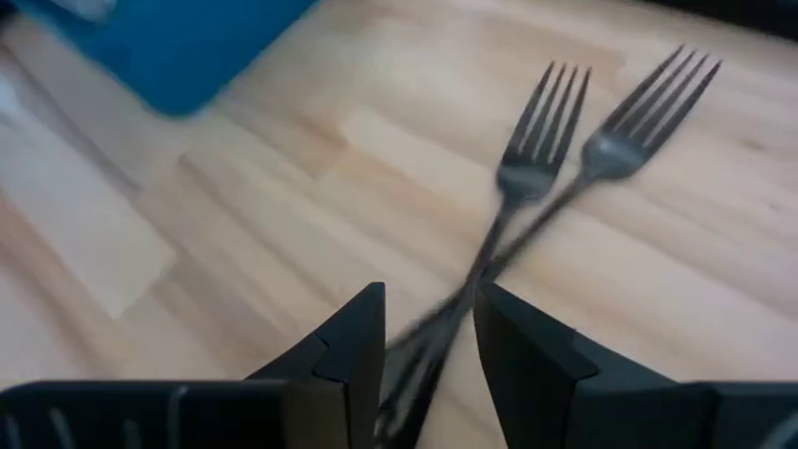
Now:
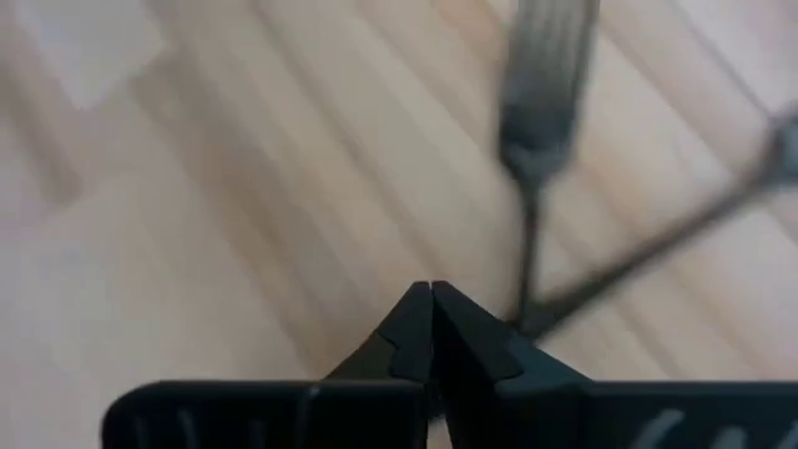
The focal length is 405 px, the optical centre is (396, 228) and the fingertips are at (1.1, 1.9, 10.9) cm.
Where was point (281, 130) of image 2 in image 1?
[264, 290]
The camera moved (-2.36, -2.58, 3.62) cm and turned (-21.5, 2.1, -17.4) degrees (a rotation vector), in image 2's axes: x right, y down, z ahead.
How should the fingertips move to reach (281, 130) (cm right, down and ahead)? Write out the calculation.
Same point in image 1: (264, 290)
Lens distortion: small
With the camera's turn undone = (264, 290) rotated by (21.5, -2.1, 17.4) degrees = (253, 91)
Shift in y = 91 - 130 = -39 px
Pixels from centre = 91 - 228 = -137 px
Depth = (focal length * move down - pixels from centre * move ahead) / shift = (405 * (-2.58) - (-137) * 3.62) / (-39) = (-1044.9 - (-495.94)) / (-39) = -548.96 / (-39) = 14.1 cm
Right of the camera = (x - centre x) * depth / focal length = (281 - 396) * 14.1 / 405 = -4.0 cm
Down from the camera = (y - centre y) * depth / focal length = (130 - 228) * 14.1 / 405 = -3.4 cm
From the fingertips = (right, down, depth) - fingertips = (-4.0, -3.4, 14.1) - (1.1, 1.9, 10.9) = (-5.1, -5.3, 3.2) cm
Between the fingers? no
